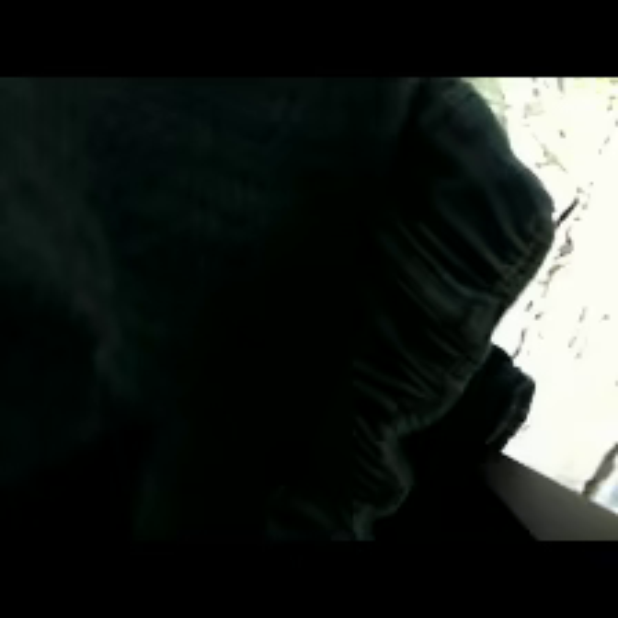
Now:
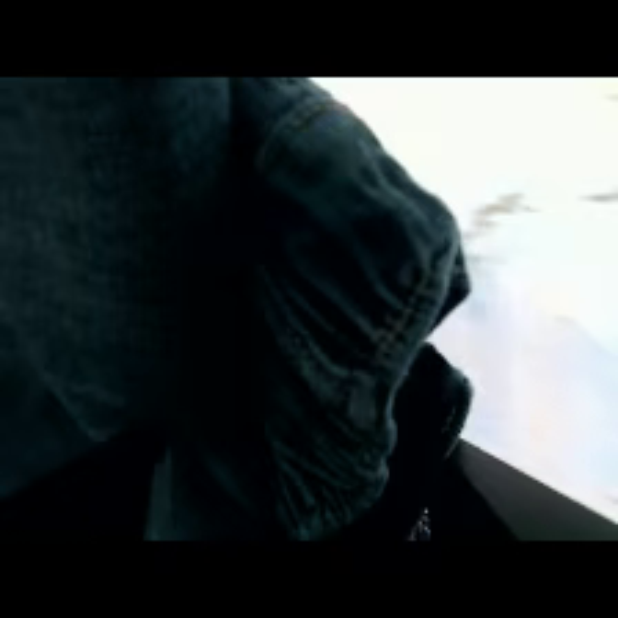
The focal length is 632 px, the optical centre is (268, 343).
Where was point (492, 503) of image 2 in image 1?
on the gripper
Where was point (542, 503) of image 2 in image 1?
on the gripper
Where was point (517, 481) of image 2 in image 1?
on the gripper
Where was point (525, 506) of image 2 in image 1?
on the gripper
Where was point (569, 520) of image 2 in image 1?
on the gripper
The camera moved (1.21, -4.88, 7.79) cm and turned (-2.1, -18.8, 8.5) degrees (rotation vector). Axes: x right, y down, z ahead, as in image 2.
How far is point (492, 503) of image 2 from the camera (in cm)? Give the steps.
Match in image 1: it moves with the camera, so can't triangulate
Depth by eye ~ 11.8 cm
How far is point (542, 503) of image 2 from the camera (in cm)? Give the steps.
Match in image 1: it moves with the camera, so can't triangulate
Depth by eye ~ 11.3 cm
